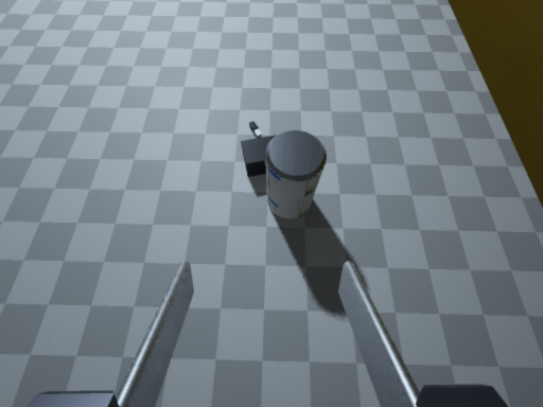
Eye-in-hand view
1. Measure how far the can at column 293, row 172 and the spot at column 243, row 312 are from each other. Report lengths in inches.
Roughly 7.4 in.
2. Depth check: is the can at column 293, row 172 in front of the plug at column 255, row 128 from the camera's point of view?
yes
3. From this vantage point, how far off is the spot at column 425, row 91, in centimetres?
I'd estimate 46.3 cm.
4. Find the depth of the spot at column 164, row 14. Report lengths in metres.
0.560 m or so.
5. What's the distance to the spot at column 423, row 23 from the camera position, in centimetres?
Maybe 54.6 cm.
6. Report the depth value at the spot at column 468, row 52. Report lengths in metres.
Approximately 0.508 m.
